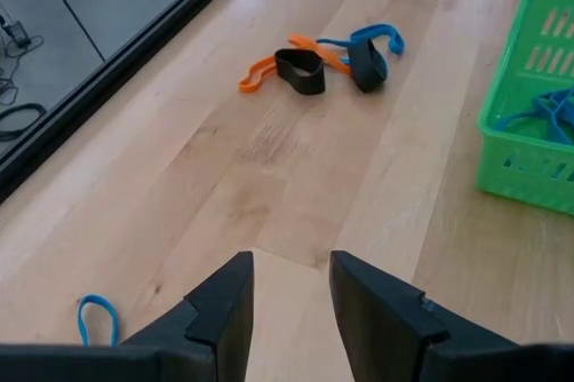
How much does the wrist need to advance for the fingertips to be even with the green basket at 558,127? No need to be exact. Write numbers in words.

Fourteen centimetres

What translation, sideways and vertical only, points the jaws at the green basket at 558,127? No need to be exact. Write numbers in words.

Right: eighteen centimetres; up: three centimetres

